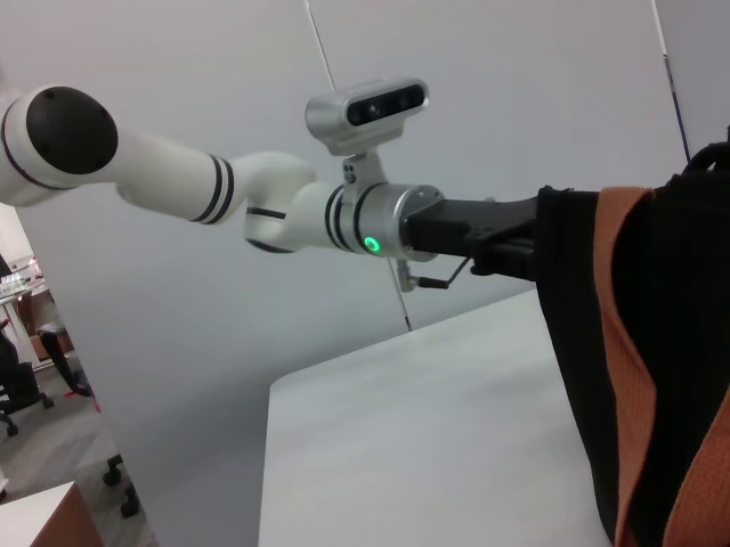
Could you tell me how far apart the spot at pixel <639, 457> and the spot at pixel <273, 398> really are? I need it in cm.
59.1 centimeters
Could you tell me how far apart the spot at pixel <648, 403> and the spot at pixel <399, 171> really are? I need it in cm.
64.5 centimeters
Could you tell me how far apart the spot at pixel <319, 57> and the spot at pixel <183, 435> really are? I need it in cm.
50.8 centimeters
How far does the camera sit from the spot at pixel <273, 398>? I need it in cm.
80.2 centimeters
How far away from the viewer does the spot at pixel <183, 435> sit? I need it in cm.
89.8 centimeters
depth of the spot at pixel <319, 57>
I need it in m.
0.832 meters
